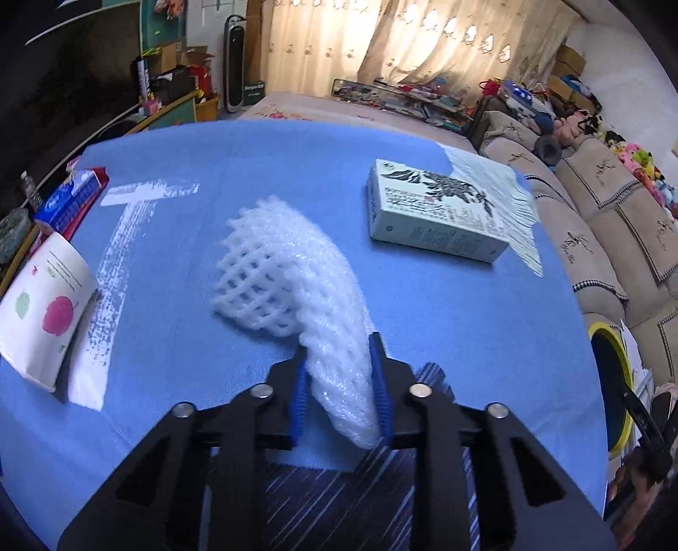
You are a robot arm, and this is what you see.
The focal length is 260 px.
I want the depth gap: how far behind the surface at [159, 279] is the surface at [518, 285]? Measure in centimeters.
5.2 cm

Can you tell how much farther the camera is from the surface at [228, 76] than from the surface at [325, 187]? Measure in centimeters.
128.9 cm

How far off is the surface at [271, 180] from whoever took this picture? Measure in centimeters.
21.1 cm

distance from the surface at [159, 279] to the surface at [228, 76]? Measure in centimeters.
226.1 cm

